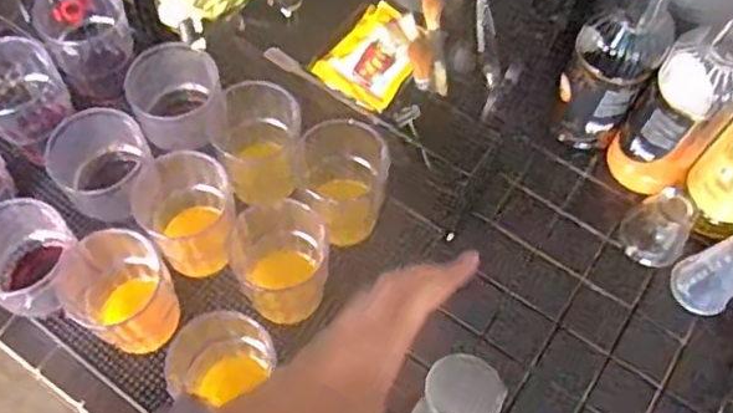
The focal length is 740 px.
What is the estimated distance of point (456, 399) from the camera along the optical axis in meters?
0.523

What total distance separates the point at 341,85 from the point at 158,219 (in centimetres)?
20.5

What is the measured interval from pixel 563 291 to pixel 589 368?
2.89 inches

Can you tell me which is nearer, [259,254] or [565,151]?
[259,254]

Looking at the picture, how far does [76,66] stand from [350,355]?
0.450 meters

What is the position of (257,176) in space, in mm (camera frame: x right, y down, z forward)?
(-98, -28, 666)

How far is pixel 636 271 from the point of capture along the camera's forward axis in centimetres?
70.9

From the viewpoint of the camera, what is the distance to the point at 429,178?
719mm

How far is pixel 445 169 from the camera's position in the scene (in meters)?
0.730

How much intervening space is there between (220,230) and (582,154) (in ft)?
1.243

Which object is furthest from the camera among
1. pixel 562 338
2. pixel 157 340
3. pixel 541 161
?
pixel 541 161

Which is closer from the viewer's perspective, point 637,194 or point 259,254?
point 259,254

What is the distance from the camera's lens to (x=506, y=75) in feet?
2.126

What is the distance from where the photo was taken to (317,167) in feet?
2.233

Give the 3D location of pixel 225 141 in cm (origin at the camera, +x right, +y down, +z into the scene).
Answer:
(-13.2, -6.1, 69.0)

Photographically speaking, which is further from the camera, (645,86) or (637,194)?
(637,194)

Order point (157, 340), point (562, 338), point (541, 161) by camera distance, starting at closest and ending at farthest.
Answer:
1. point (157, 340)
2. point (562, 338)
3. point (541, 161)

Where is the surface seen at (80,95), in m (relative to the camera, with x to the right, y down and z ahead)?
(-0.278, -0.108, 0.710)

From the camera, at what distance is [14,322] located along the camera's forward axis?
2.176 feet

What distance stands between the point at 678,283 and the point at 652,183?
99mm

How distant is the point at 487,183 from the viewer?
737 millimetres

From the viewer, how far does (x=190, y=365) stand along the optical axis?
601 millimetres

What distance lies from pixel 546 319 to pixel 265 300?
262mm
